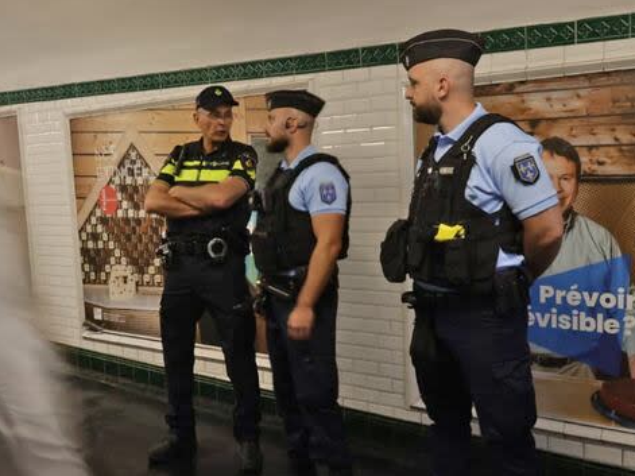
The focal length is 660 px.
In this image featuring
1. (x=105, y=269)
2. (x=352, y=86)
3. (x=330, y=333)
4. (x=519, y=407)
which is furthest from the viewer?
(x=105, y=269)

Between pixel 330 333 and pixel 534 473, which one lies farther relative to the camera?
pixel 330 333

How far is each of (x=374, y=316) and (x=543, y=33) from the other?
1694 mm

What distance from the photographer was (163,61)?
4456 millimetres

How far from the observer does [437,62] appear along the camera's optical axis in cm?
242

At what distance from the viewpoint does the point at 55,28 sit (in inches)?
182

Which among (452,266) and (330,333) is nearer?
(452,266)

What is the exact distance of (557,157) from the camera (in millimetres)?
3079

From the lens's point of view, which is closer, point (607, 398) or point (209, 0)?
point (607, 398)

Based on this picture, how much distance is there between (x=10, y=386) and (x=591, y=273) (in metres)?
2.51

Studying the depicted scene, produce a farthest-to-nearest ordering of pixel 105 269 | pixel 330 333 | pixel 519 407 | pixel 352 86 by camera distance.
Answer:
pixel 105 269, pixel 352 86, pixel 330 333, pixel 519 407

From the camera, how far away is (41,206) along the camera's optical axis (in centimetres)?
537

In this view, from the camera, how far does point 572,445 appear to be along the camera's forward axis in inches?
126

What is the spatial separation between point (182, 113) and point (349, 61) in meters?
1.33

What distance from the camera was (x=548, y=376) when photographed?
3.22m

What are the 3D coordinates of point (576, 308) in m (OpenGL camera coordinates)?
(1.20, -0.33, -3.13)

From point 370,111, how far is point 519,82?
809 mm

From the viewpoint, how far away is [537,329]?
10.6ft

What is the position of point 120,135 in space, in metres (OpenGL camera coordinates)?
(-1.45, 0.75, -4.76)

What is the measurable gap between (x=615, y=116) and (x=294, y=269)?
5.10ft

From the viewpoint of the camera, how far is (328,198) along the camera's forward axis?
113 inches

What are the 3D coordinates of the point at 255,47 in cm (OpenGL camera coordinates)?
(-38, 115, -399)

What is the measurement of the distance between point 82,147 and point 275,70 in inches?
75.8
